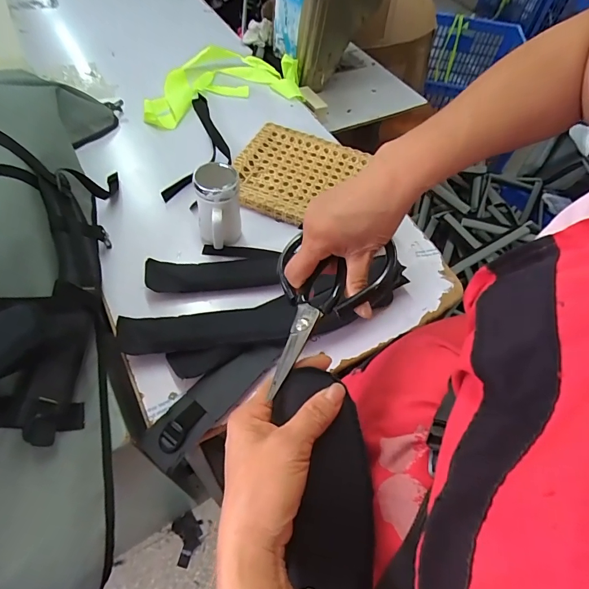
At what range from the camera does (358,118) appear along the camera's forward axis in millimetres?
1081

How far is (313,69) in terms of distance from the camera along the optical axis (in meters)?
1.067

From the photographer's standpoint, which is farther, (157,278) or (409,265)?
(409,265)

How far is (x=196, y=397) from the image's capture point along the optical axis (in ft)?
1.793

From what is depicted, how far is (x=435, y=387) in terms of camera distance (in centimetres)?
28.5

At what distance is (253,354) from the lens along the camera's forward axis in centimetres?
58.8

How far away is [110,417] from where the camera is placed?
547mm

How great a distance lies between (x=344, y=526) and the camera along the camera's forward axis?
0.927ft

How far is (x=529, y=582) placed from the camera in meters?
0.139

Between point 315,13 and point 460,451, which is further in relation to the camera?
point 315,13

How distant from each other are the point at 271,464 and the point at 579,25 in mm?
420

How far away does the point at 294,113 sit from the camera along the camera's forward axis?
1.011m

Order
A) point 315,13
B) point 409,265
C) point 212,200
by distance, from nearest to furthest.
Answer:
point 212,200
point 409,265
point 315,13

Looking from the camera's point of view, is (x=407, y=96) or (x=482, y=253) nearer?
(x=482, y=253)

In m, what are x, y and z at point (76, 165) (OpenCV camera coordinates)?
(-0.408, -0.242, 0.723)

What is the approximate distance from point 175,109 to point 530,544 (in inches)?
39.55

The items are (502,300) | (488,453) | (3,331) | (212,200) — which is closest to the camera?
(488,453)

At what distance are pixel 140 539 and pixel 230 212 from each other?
0.954 m

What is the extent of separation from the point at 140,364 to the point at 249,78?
81.7 centimetres

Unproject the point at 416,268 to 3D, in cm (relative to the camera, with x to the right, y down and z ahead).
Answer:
(23.0, -4.9, 73.1)

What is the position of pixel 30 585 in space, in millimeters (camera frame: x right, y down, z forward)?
(-279, 308, 410)

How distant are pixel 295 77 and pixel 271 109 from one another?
0.115 metres

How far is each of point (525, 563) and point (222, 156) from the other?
2.813ft
